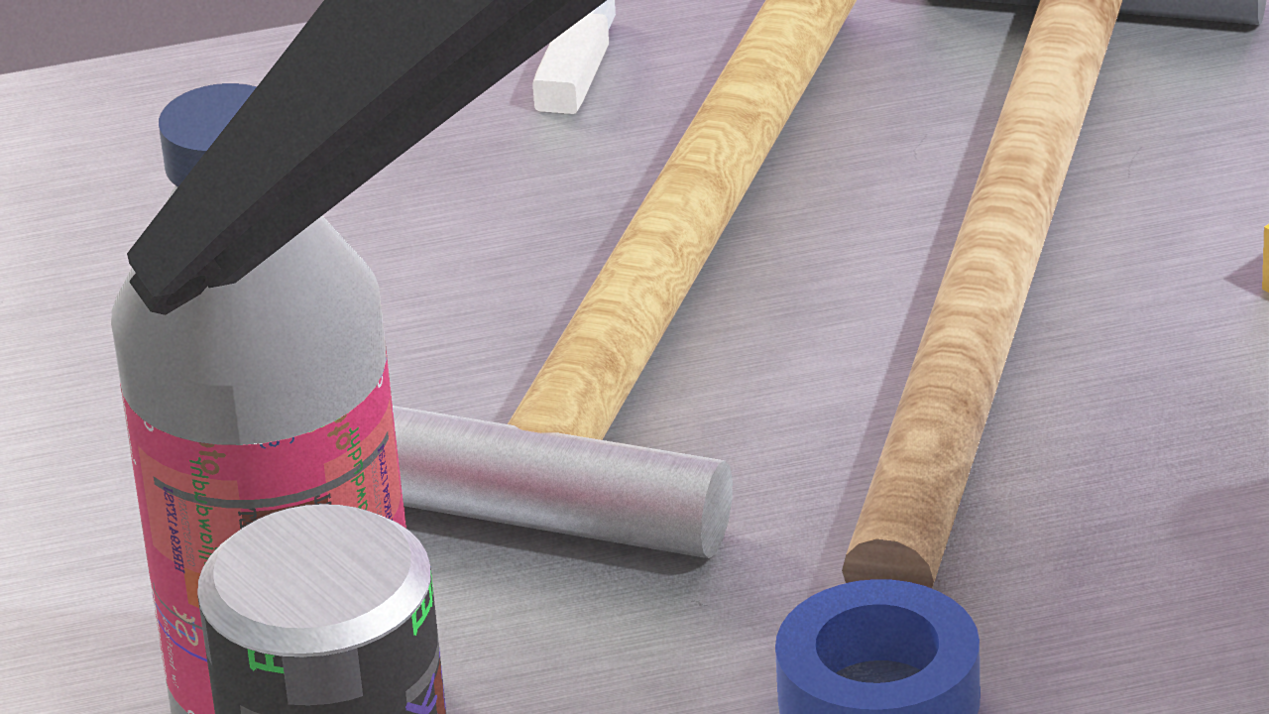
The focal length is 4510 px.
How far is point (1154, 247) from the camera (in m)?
1.339
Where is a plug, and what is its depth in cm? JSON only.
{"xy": [573, 62], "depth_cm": 141.8}
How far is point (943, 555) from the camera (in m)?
1.226
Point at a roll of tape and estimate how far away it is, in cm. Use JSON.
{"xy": [878, 634], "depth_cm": 118.6}
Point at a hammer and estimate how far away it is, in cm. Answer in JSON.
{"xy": [622, 332], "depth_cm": 127.9}
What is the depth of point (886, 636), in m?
1.186
